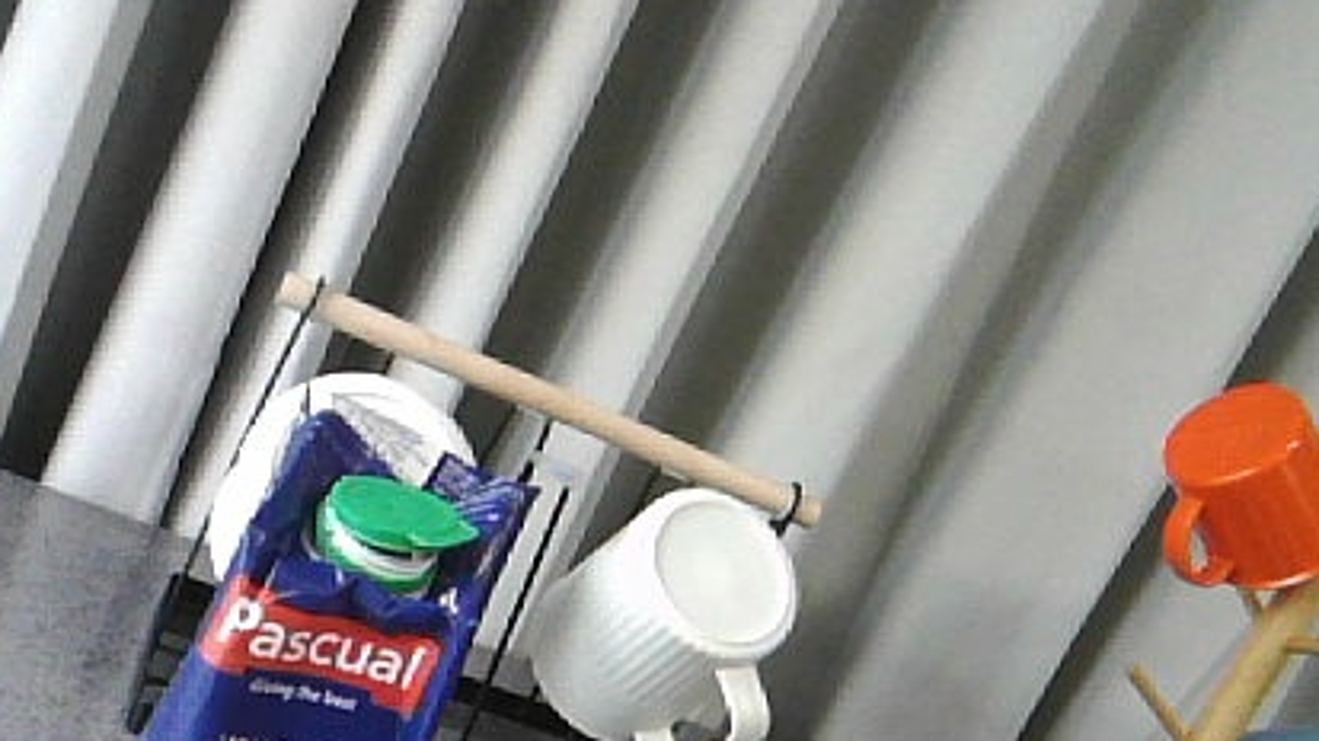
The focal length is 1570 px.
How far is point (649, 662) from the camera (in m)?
0.613
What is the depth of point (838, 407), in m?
0.824
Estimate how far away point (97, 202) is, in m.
0.733
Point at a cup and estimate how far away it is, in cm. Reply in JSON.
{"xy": [656, 627], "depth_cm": 59.8}
